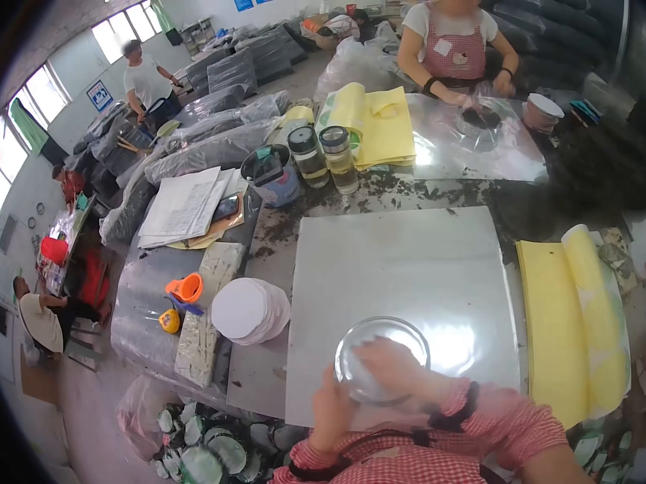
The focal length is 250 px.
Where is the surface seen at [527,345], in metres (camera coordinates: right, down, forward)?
(0.433, 0.226, 0.362)

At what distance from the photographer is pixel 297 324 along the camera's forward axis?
53.4cm

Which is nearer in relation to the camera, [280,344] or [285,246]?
[280,344]

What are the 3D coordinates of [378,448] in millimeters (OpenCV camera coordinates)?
(88, 376, 324)

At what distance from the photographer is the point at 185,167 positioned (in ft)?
3.019

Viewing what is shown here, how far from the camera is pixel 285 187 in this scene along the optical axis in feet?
2.215

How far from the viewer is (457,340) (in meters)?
0.418

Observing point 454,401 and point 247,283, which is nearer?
point 454,401

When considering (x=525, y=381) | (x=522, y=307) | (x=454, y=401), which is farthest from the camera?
(x=522, y=307)

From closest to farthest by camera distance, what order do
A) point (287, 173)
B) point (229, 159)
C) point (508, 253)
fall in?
point (508, 253) < point (287, 173) < point (229, 159)

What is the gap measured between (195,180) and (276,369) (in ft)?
2.529

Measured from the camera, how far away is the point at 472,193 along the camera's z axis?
1.937 ft

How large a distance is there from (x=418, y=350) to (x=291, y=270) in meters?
0.353

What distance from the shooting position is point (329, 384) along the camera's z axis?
1.232 ft

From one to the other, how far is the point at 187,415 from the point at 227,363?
0.836 m

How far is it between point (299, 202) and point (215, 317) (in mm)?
399

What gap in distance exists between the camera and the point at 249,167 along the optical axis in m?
0.689

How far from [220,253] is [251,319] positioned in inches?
9.85

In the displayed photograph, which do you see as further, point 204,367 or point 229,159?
point 229,159

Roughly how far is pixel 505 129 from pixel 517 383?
0.788m

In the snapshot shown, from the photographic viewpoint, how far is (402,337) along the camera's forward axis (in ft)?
1.478

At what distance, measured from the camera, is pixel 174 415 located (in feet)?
3.423

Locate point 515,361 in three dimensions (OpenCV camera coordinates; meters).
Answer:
(0.396, 0.255, 0.357)
